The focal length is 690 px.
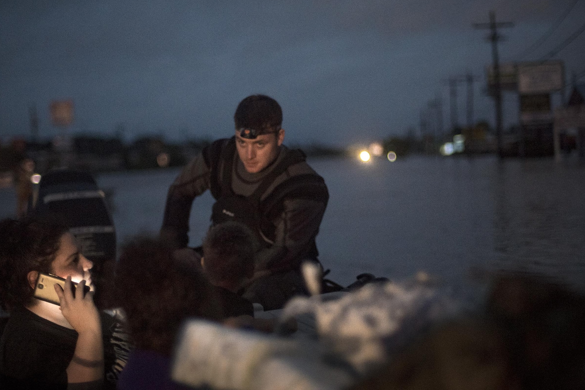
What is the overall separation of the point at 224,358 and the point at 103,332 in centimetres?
218

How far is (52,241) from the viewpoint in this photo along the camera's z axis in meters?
2.97

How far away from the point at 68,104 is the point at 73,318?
6832cm

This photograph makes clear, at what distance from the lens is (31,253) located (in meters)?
2.93

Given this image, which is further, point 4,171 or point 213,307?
point 4,171

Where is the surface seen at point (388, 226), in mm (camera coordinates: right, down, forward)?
(2036, 670, 14651)

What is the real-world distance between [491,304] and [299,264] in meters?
3.27

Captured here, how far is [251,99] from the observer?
4.51 m

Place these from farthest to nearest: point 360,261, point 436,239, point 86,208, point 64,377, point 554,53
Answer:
1. point 554,53
2. point 436,239
3. point 360,261
4. point 86,208
5. point 64,377

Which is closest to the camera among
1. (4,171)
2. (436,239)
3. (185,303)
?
(185,303)

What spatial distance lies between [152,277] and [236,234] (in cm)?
76

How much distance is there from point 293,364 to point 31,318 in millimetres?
1878

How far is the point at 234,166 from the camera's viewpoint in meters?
4.84

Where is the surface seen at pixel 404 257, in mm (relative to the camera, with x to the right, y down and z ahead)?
(1686, 946, 10368)

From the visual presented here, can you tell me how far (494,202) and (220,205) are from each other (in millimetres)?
14916

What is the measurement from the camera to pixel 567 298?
1.20 m

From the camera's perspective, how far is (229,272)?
2.85 metres

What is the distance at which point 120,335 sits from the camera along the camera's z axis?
2.99 meters

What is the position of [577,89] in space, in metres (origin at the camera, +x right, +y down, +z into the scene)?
(23.44, -8.64, 57.03)

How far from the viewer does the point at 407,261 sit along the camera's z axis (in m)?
10.00

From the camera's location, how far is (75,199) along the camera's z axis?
6.04 m

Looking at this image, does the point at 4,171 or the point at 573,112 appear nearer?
the point at 573,112

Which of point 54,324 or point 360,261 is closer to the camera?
point 54,324
